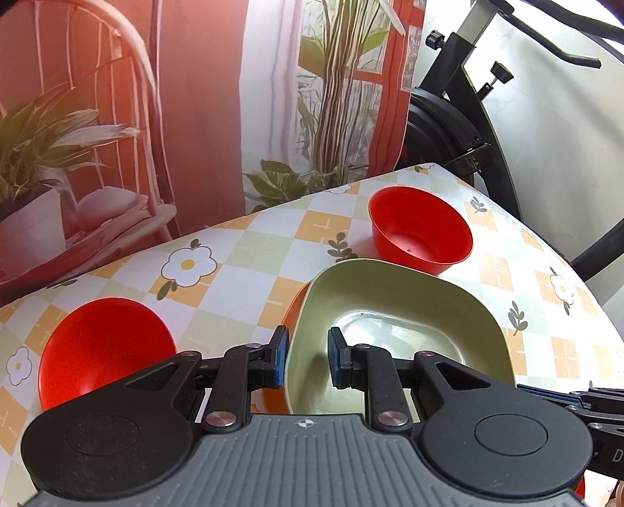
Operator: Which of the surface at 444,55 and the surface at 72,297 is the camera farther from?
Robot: surface at 444,55
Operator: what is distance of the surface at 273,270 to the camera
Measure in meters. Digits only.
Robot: 0.283
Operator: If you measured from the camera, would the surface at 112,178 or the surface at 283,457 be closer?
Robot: surface at 283,457
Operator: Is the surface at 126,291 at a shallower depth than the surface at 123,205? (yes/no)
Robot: yes
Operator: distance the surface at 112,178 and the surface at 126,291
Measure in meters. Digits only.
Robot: 0.156
